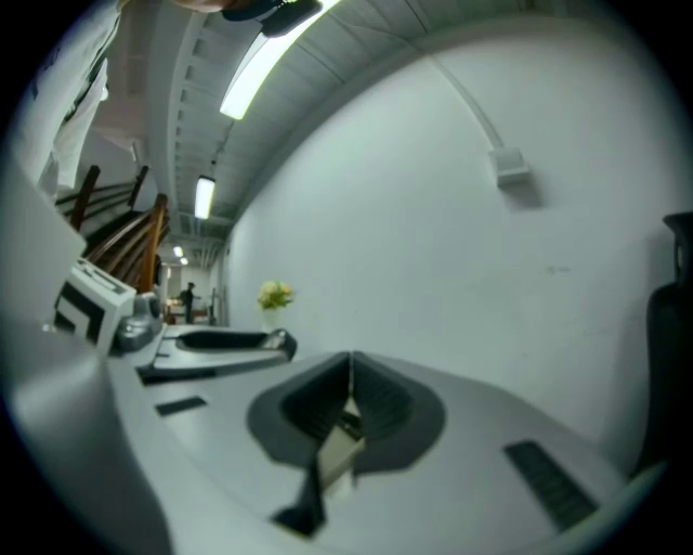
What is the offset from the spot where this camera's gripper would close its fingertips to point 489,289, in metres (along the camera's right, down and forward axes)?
(0.332, -0.010, 0.205)

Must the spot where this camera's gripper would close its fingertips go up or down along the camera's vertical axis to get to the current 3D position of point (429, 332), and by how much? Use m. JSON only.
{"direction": "down", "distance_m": 0.110}

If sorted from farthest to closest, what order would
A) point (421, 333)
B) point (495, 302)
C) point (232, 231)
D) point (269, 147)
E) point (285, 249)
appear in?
point (232, 231) → point (269, 147) → point (285, 249) → point (421, 333) → point (495, 302)

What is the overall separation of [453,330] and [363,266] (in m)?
0.342

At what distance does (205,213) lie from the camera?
2.004m

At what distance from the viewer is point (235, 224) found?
8.204 ft

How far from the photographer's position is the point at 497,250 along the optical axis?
306 millimetres

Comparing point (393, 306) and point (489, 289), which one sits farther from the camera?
point (393, 306)

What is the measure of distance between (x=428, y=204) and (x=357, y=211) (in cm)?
26.9

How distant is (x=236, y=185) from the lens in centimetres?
202.4

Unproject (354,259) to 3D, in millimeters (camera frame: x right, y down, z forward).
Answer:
(14, -44, 596)

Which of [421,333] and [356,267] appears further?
[356,267]

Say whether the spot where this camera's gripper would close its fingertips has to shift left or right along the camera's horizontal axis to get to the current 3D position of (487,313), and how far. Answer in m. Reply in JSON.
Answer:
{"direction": "right", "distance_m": 0.327}

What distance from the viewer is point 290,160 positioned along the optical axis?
3.768ft

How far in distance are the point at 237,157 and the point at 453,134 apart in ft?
7.393

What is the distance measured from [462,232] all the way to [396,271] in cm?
21.4

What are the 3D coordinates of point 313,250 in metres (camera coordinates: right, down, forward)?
(-0.183, -0.100, 0.778)

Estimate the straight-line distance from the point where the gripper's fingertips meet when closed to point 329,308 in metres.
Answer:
0.572

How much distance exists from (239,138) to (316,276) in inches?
72.41

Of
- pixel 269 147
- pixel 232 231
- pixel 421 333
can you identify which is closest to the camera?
pixel 421 333

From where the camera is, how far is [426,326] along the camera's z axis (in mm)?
405

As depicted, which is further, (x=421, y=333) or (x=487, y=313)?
(x=421, y=333)

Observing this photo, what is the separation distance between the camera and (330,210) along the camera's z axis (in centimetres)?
72.0

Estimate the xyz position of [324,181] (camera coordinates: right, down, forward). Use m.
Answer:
(-0.139, -0.470, 0.782)

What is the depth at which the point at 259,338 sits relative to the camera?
0.157 meters

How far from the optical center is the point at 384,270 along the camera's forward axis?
1.670 ft

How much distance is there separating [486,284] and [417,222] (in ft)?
0.823
